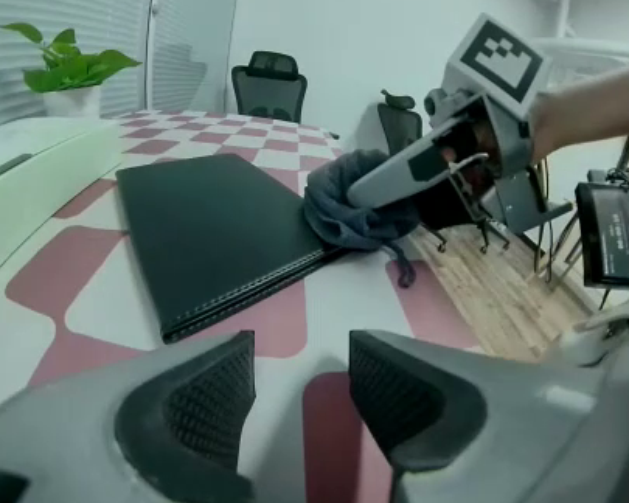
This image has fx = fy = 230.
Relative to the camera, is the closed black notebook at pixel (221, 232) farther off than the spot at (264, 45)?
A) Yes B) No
B
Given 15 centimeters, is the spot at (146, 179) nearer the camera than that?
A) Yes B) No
B
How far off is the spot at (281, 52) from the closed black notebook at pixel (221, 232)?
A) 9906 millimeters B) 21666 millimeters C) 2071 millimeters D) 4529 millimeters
C
